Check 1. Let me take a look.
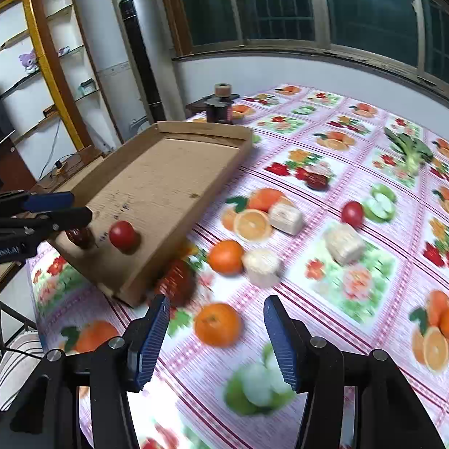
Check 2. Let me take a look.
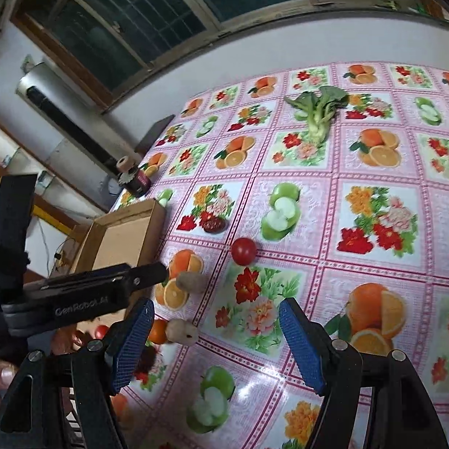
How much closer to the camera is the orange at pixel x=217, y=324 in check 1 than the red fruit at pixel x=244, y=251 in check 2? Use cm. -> 9.4 cm
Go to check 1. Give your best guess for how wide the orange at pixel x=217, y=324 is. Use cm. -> ~3.8 cm
